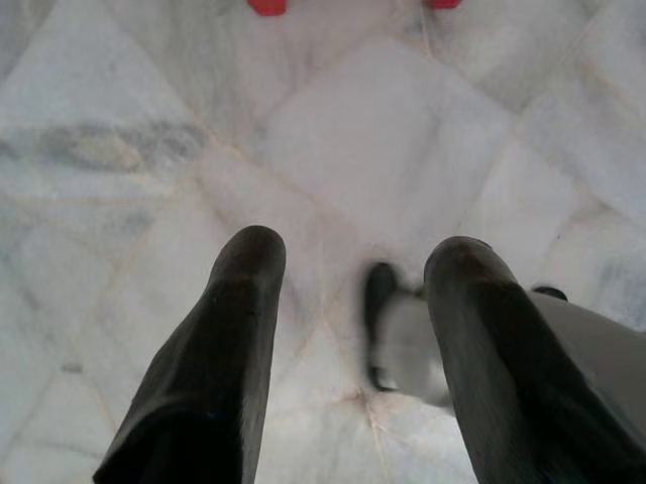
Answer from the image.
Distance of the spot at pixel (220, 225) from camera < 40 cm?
Nope.
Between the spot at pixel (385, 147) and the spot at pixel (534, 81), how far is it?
26.8 cm.
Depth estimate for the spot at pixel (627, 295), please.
67.3 cm.
